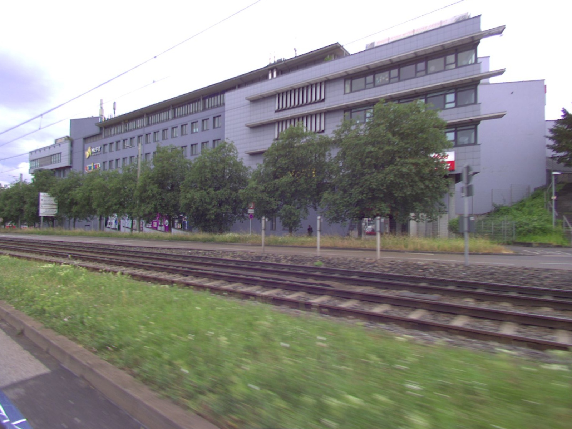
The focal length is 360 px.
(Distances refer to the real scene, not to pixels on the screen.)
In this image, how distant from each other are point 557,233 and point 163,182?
36.6m

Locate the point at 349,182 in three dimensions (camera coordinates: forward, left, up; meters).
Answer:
(25.15, -4.44, 2.18)

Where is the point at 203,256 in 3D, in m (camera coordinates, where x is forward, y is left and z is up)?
(14.94, 3.48, -1.74)

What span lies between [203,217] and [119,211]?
1685cm

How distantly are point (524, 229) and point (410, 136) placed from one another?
1161cm

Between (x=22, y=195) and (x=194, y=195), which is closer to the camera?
(x=194, y=195)

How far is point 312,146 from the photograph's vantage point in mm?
30228

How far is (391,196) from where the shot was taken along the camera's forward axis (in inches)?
985

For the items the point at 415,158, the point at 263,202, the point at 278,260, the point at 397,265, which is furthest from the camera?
the point at 263,202

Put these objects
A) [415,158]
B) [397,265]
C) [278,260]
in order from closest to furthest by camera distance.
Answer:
[397,265]
[278,260]
[415,158]

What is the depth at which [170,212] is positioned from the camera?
38975mm

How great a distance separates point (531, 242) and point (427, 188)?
7.88 metres

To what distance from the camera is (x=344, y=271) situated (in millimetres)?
11176

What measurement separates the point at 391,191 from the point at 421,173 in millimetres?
2261

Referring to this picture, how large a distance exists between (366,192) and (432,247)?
517 cm

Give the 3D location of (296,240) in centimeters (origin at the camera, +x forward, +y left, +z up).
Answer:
(2692, -81, -191)

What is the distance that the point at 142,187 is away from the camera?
39.3 meters

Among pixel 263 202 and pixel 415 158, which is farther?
pixel 263 202

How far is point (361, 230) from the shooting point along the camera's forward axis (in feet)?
133

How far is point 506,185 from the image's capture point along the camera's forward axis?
4141 centimetres

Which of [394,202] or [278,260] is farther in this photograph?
[394,202]

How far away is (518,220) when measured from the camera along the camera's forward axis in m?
28.9

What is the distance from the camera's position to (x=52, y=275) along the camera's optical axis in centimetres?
781
